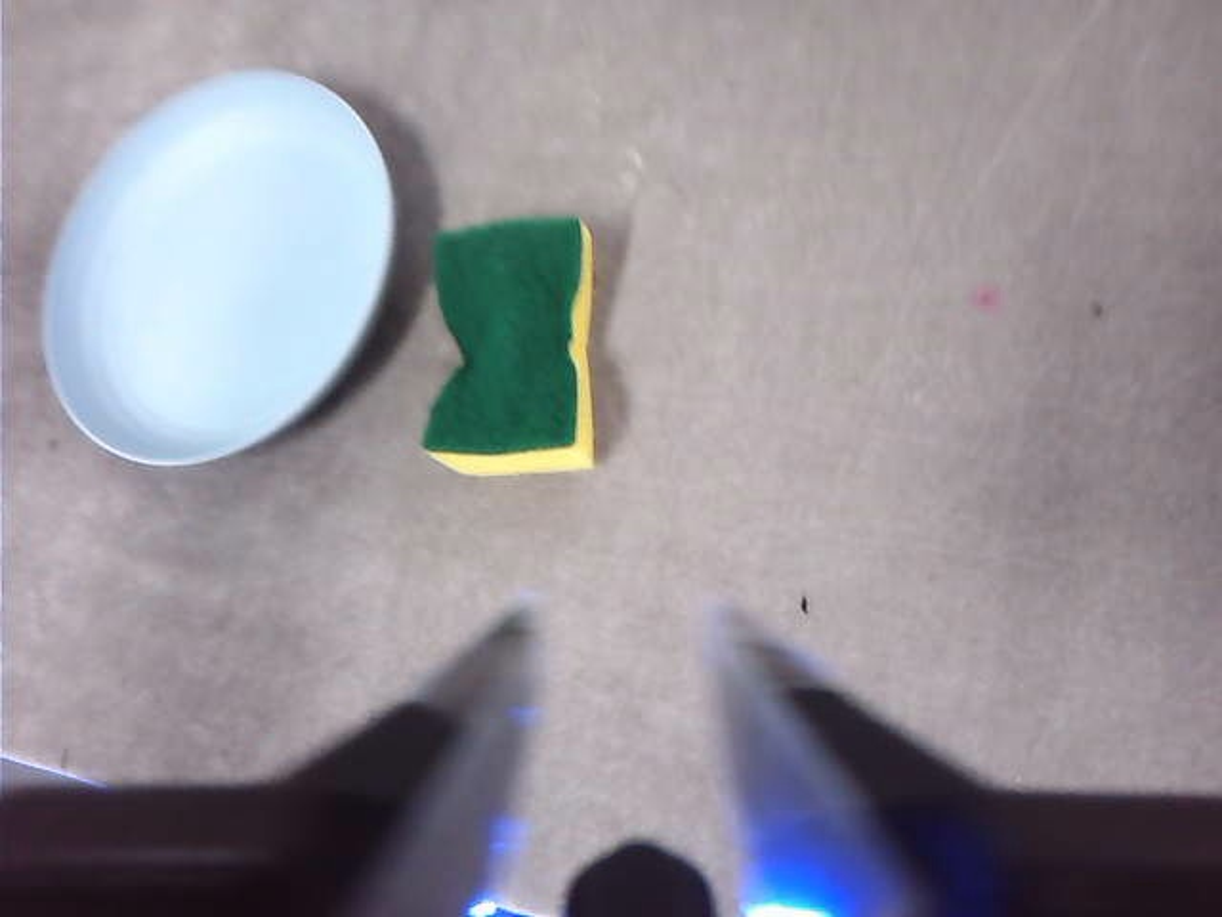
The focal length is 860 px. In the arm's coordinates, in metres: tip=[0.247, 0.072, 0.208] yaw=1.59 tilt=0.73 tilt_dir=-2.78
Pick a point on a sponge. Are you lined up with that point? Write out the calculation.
Sponge: pixel (516, 277)
Going straight down, the gripper lands at: (774, 687)
Gap right in the picture ≈ -0.091 m
Gap up in the picture ≈ 0.156 m
Picture right, in the arm's axes = (cos(yaw), sin(yaw)) = (cos(1.59), sin(1.59)) = (-0.019, 1.000)
Picture up, in the arm's axes = (-sin(yaw), cos(yaw)) = (-1.000, -0.019)
Move = gap right * picture right + gap up * picture up = -0.091 * (-0.019, 1.000) + 0.156 * (-1.000, -0.019) = (-0.154, -0.094) m
New position = tip + move = (0.247, 0.072) + (-0.154, -0.094) = (0.093, -0.022) m
Length of the move = sqrt((-0.154)^2 + (-0.094)^2) = 0.180 m
Lined up (within 0.02 m)? 0.180 >= 0.02, so no
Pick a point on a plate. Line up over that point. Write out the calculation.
Plate: pixel (222, 256)
Going straight down, the gripper lands at: (774, 687)
Gap right in the picture ≈ -0.265 m
Gap up in the picture ≈ 0.208 m
Picture right, in the arm's axes = (cos(yaw), sin(yaw)) = (cos(1.59), sin(1.59)) = (-0.019, 1.000)
Picture up, in the arm's axes = (-sin(yaw), cos(yaw)) = (-1.000, -0.019)
Move = gap right * picture right + gap up * picture up = -0.265 * (-0.019, 1.000) + 0.208 * (-1.000, -0.019) = (-0.203, -0.269) m
New position = tip + move = (0.247, 0.072) + (-0.203, -0.269) = (0.044, -0.197) m
Length of the move = sqrt((-0.203)^2 + (-0.269)^2) = 0.337 m
Lined up already (within 0.02 m)? 0.337 >= 0.02, so no
